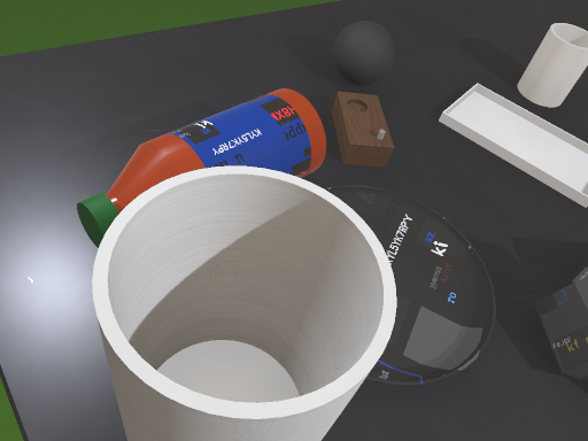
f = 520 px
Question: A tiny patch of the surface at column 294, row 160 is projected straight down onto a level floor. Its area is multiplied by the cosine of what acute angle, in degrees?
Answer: 71°.

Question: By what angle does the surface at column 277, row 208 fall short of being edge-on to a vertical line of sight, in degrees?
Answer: 1°.

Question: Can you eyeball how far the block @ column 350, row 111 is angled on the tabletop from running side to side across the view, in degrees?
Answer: 85°.

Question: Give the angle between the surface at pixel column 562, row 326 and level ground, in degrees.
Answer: 62°.

